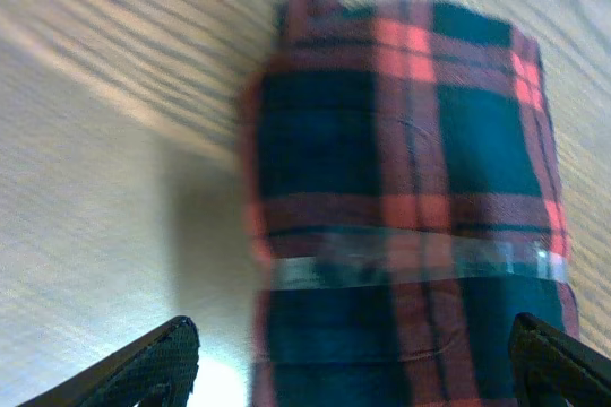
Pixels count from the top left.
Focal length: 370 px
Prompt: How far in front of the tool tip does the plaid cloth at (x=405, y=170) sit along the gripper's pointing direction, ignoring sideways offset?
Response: Around 73 millimeters to go.

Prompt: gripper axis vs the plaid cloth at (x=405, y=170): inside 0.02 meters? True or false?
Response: false

